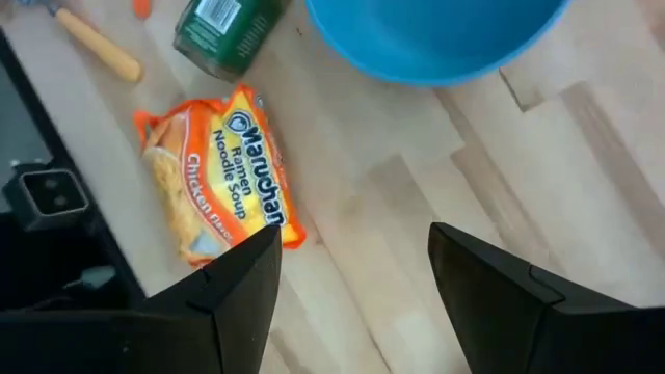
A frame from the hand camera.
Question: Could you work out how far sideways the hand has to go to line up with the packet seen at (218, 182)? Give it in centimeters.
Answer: Best guess: 9.5 cm left.

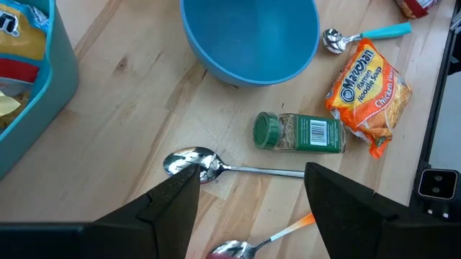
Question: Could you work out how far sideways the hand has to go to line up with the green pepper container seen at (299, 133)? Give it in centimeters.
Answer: Best guess: 6.4 cm right.

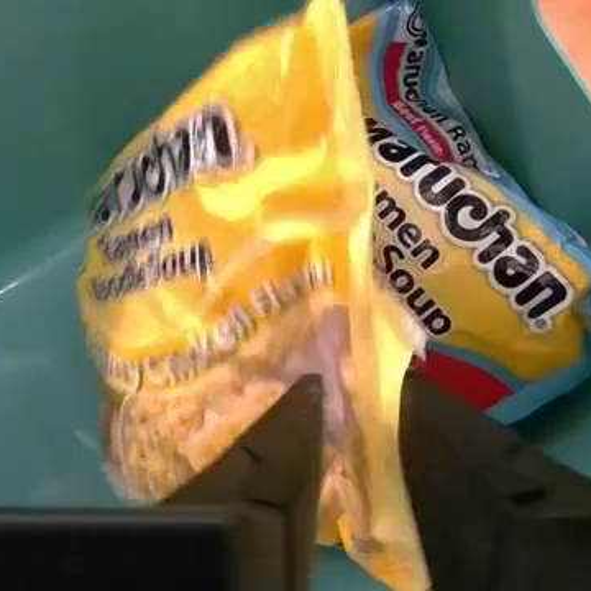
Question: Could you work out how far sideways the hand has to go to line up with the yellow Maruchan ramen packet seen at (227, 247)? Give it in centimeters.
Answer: Best guess: 3.1 cm left.

